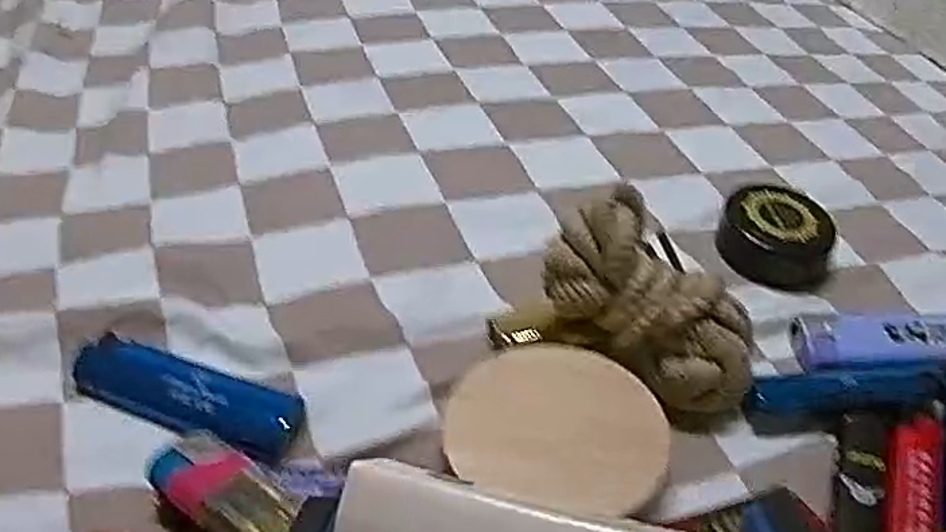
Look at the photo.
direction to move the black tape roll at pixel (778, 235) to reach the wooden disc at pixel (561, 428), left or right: left
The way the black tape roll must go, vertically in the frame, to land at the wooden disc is down.
